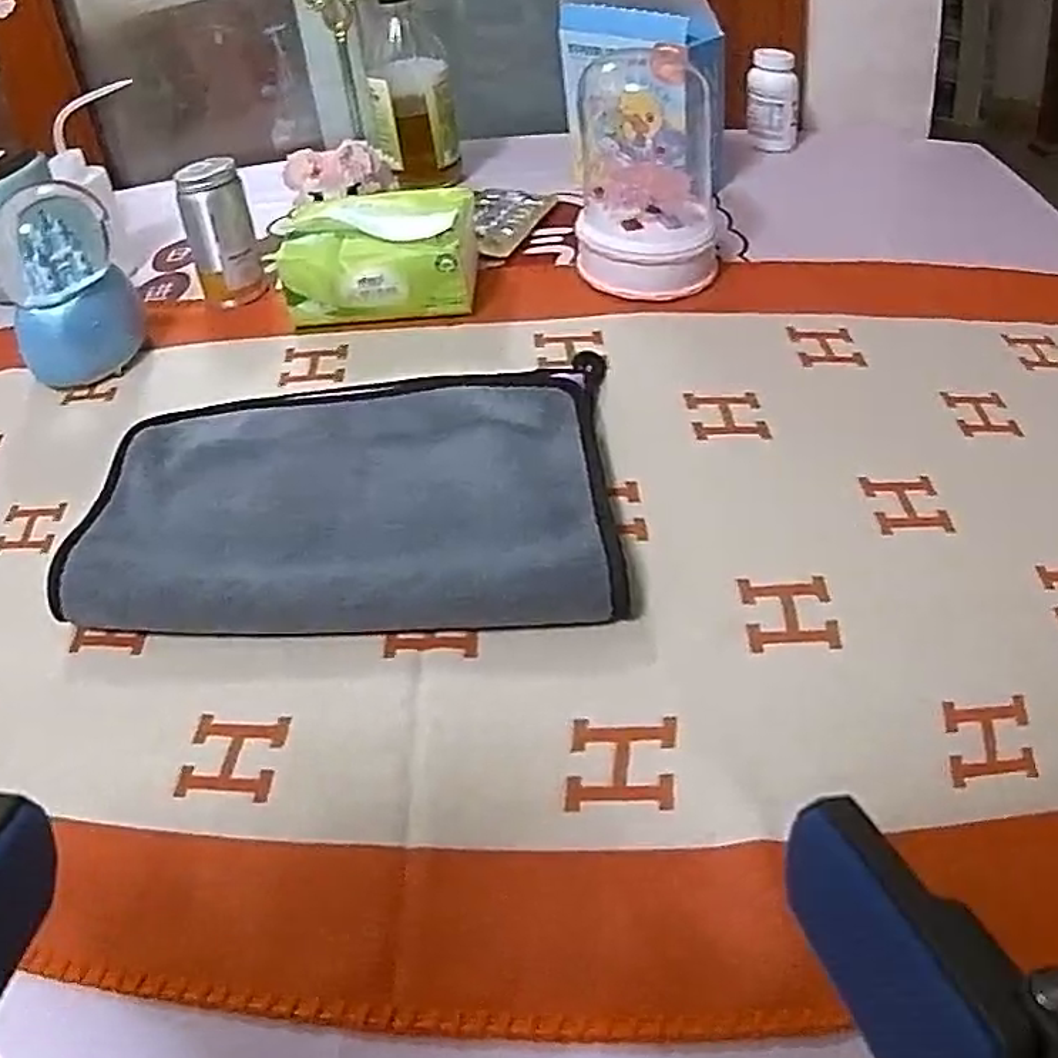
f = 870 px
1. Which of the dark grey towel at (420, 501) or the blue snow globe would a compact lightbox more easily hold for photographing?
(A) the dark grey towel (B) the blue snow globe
B
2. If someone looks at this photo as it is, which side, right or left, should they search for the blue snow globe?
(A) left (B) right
A
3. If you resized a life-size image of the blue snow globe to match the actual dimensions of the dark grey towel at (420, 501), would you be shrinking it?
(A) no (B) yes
A
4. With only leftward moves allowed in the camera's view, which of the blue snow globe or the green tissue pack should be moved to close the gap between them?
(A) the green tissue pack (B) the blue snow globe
A
